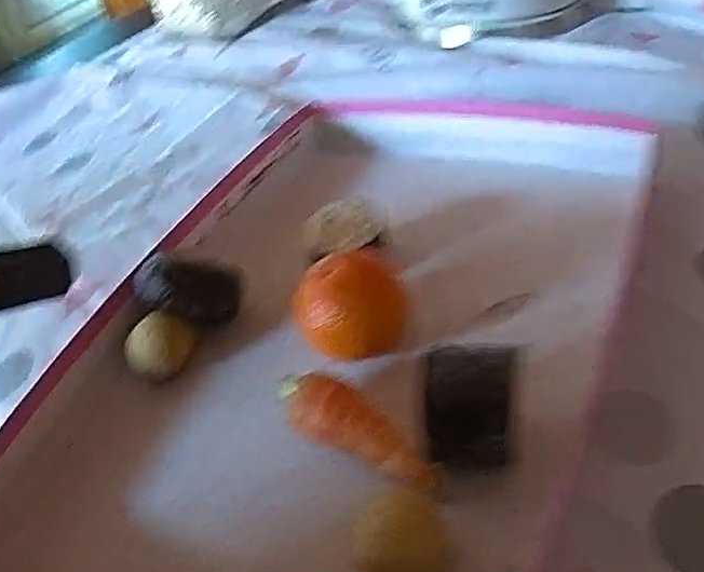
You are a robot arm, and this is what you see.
Distance (the surface at x=411, y=523, the surface at x=69, y=31) (cm) = 446.1
the surface at x=411, y=523 depth estimate (cm) = 16.1
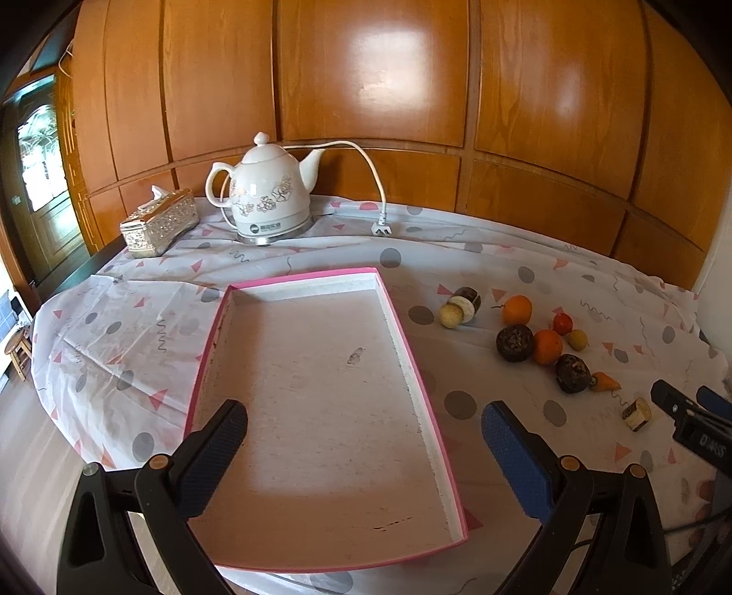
Distance (the surface at x=241, y=143, the surface at x=343, y=542) (cm) = 72.0
the surface at x=392, y=355 depth estimate (cm) = 26.9
